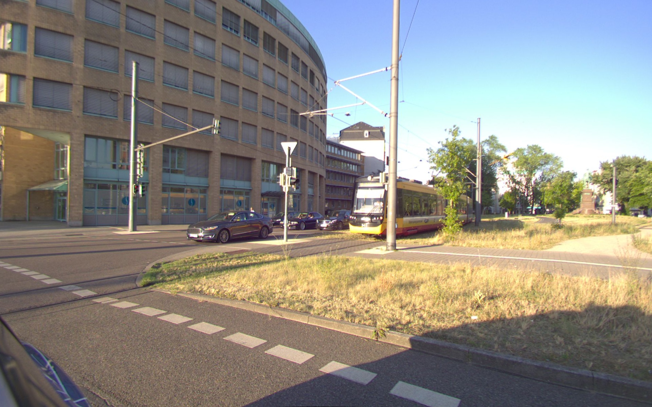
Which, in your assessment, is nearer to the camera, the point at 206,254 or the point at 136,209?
the point at 206,254

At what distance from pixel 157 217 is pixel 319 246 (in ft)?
66.4

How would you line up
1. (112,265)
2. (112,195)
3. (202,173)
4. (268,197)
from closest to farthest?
(112,265), (112,195), (202,173), (268,197)

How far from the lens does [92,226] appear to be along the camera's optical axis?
26.2 metres

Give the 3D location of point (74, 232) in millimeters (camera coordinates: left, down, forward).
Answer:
(16060, 1886, 22051)

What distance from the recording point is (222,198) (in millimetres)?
34133

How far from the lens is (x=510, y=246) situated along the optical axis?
44.4ft

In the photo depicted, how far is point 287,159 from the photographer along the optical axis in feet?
137

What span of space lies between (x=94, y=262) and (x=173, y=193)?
23.0 meters

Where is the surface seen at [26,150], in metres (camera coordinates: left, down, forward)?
(27.51, -4.76, 31.66)

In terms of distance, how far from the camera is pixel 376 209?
1770cm

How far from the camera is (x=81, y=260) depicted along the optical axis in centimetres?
889

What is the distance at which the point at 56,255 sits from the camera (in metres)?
10.3

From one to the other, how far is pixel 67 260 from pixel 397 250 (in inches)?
391

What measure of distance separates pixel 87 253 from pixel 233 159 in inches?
1003

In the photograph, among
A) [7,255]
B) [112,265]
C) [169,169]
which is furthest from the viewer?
[169,169]

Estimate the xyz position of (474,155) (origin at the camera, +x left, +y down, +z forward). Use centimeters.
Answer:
(-772, -229, 1703)

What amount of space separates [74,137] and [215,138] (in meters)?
11.2

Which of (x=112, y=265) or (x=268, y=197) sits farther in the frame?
(x=268, y=197)

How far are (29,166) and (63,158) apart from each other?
114 inches

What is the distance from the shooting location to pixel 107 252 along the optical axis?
11073 mm

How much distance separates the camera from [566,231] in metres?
25.8

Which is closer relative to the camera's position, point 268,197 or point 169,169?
point 169,169
